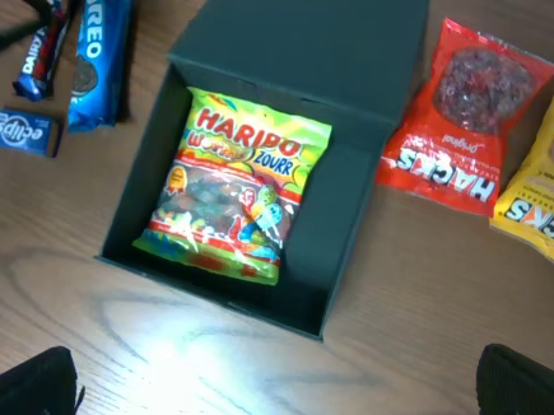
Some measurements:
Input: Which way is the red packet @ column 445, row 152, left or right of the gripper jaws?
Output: right
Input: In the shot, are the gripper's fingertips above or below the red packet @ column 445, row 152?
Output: below
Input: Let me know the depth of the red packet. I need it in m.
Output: 0.374
